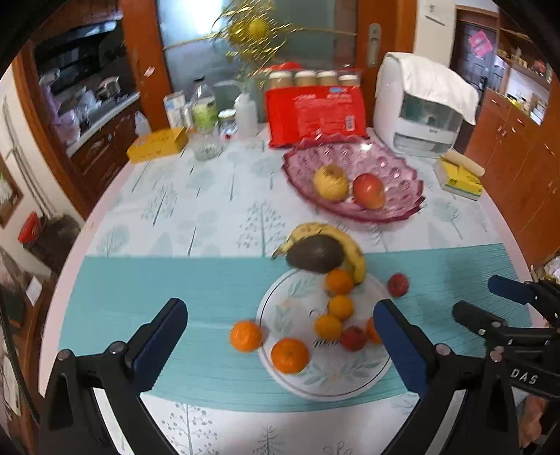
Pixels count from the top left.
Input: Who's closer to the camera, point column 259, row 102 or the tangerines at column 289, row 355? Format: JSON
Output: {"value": "tangerines at column 289, row 355"}
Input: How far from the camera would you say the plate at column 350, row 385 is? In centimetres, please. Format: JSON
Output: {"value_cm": 21.8}
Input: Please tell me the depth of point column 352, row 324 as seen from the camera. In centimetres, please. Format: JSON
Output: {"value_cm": 27.3}
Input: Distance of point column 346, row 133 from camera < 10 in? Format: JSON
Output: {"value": false}
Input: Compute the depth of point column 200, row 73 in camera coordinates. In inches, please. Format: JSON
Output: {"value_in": 22.0}
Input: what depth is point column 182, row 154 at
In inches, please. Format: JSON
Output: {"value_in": 22.5}
